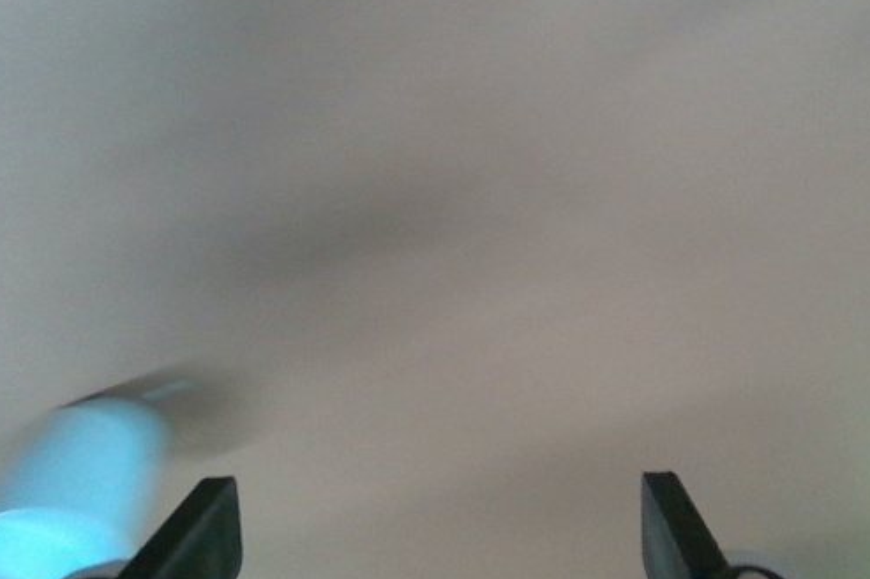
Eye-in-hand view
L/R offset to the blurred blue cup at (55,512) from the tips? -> left by 184 mm
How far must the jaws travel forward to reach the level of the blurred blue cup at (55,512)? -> 134 mm
